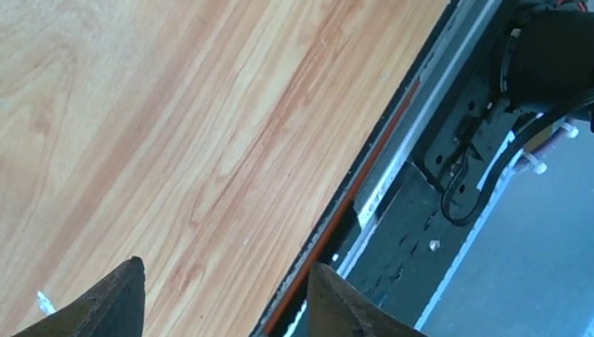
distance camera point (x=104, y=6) 19.9 cm.
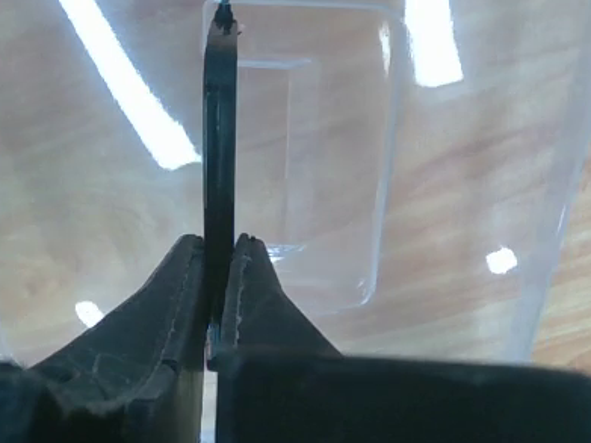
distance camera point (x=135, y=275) 27.8 cm.
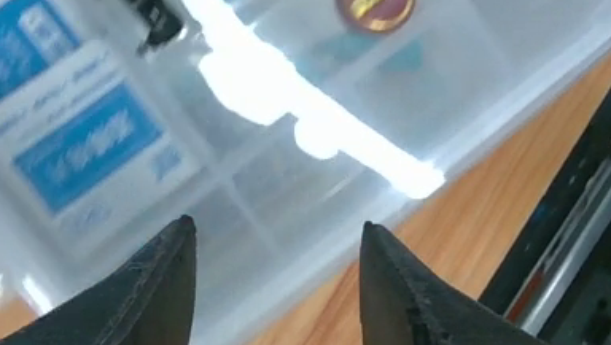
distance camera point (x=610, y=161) 39.2 cm.
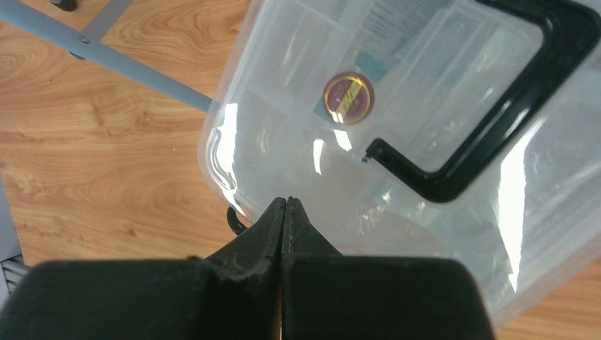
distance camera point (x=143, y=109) 36.8 cm.
